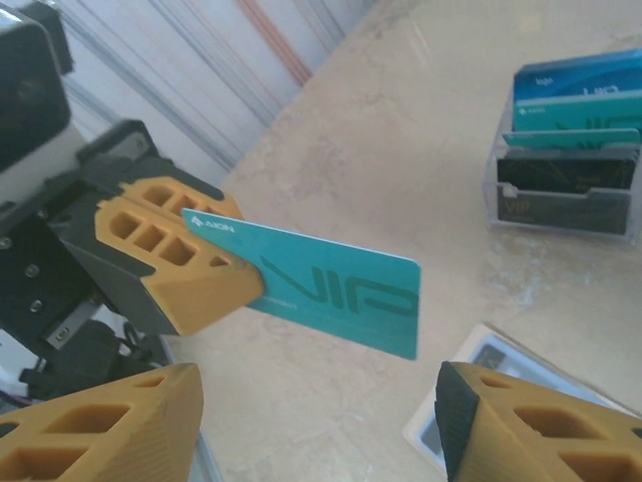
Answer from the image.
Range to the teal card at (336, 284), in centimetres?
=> The teal card at (336, 284) sits about 13.0 centimetres away.
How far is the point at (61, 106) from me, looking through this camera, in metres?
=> It's about 0.142 metres away.
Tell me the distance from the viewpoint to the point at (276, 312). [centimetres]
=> 16.0 centimetres from the camera.
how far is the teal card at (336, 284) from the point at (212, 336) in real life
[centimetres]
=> About 41.1 centimetres.
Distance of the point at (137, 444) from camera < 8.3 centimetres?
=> Yes
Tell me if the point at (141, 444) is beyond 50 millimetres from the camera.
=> Yes
